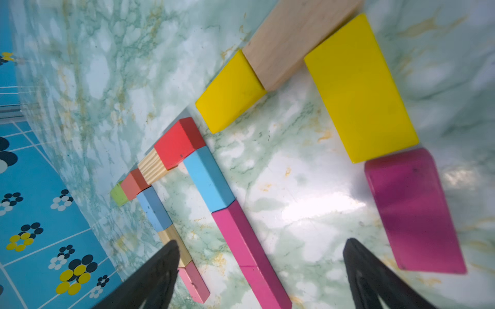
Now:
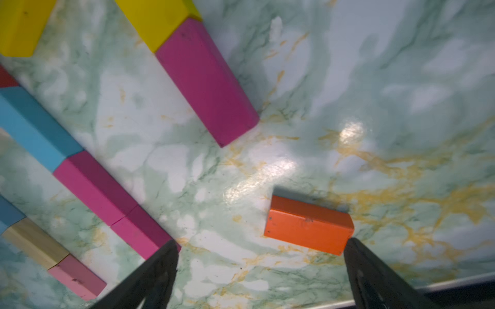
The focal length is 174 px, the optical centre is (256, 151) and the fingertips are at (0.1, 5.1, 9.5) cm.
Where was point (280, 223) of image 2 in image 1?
out of view
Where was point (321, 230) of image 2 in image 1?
out of view
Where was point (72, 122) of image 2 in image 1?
[233, 178]
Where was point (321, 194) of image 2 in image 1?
out of view
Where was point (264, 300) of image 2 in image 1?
out of view
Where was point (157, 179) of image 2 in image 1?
[293, 243]
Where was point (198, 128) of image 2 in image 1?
[358, 221]
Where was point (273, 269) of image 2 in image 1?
out of view
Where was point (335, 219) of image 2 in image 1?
out of view
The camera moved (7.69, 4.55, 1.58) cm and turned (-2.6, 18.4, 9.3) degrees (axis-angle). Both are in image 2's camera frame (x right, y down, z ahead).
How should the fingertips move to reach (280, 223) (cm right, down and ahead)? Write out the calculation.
Match in image 1: out of view, so can't triangulate
Depth: about 12.6 cm
Right of the camera: about 1.7 cm
Down from the camera: about 4.9 cm
Offset = (right, down, depth) - fingertips = (1.7, 4.9, 12.6) - (0.1, 5.1, 9.5) = (1.6, -0.2, 3.1) cm
If I closed now, would that point be between the fingertips? no
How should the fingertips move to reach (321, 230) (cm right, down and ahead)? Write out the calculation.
Match in image 1: out of view, so can't triangulate
Depth: about 12.4 cm
Right of the camera: about 4.6 cm
Down from the camera: about 5.3 cm
Offset = (right, down, depth) - fingertips = (4.6, 5.3, 12.4) - (0.1, 5.1, 9.5) = (4.5, 0.2, 2.9) cm
If I closed now, would that point be between the fingertips? no
